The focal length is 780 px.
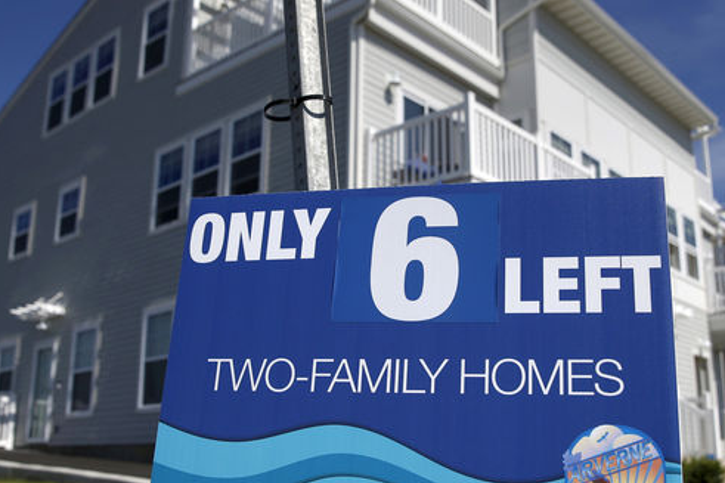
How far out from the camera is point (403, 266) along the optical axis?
2.21 m

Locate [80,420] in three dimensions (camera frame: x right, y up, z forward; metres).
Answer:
(-5.49, -3.48, 15.24)

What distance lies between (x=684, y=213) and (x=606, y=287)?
18.4 m

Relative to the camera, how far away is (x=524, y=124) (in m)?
14.4

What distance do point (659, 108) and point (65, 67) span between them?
14.6 meters

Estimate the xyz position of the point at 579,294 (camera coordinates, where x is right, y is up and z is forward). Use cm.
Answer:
(57, -14, 204)

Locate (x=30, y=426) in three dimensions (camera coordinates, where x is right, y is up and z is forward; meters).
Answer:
(-7.07, -3.93, 16.67)

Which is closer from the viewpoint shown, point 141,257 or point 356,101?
point 356,101

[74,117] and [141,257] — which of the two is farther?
[74,117]

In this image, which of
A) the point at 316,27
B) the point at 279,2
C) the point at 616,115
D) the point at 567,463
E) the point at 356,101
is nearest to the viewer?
the point at 567,463

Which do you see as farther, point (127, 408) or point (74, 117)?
point (74, 117)

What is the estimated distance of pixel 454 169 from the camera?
10939mm

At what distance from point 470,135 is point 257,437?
29.3 feet

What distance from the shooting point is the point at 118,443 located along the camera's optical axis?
14182 mm

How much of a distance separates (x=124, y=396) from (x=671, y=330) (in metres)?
13.7

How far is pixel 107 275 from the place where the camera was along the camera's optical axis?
51.8 ft

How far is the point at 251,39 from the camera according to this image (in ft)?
47.6

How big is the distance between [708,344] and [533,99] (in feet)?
26.6

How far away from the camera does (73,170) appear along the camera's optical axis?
17980 mm

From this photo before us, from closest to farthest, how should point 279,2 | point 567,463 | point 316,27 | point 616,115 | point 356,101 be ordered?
1. point 567,463
2. point 316,27
3. point 356,101
4. point 279,2
5. point 616,115

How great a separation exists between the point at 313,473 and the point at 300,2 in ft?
4.96

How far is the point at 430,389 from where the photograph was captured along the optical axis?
6.71 ft

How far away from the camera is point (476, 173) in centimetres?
1056
